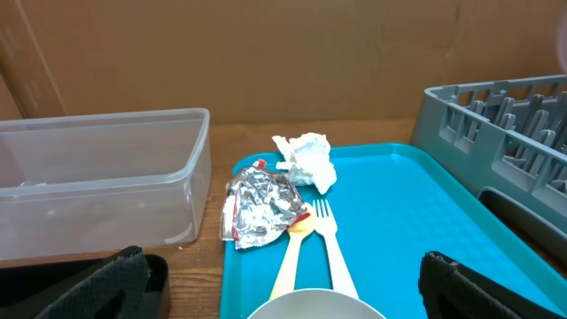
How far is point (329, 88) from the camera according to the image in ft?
1.929

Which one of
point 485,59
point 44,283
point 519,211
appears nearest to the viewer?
point 44,283

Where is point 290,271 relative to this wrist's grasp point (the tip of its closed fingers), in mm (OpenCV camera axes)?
(6, 72, 179)

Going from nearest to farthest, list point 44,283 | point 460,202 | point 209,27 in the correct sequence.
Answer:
point 44,283, point 460,202, point 209,27

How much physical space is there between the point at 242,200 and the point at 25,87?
0.576m

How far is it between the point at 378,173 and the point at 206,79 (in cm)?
37.7

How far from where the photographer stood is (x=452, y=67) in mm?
572

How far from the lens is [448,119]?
16.07 inches

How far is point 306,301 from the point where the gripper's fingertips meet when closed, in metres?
0.137

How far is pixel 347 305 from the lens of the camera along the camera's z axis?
0.205 meters

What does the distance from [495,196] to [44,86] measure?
2.642 feet

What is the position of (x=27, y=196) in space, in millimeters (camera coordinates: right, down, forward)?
(-227, 31, 250)

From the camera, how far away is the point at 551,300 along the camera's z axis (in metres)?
0.252

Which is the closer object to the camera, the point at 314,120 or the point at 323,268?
the point at 323,268

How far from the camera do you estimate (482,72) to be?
1.900 ft

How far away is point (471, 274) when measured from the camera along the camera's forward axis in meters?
0.075

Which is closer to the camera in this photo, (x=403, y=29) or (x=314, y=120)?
(x=403, y=29)

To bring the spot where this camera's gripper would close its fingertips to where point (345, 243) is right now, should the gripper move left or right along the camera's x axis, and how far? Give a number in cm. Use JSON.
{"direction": "right", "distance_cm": 6.7}

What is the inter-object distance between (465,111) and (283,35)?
1.095 ft

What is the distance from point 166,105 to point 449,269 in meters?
0.617

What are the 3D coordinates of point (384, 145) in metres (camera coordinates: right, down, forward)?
(0.165, -0.024, 0.475)

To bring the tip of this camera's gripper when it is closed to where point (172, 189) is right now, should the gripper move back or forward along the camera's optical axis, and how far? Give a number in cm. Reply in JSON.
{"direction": "forward", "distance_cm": 17.7}

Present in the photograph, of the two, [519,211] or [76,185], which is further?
[519,211]

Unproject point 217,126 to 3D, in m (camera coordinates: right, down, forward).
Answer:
(-0.143, -0.072, 0.608)

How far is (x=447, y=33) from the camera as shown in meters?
0.539

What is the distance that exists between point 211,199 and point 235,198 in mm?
77

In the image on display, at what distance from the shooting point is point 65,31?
0.527 meters
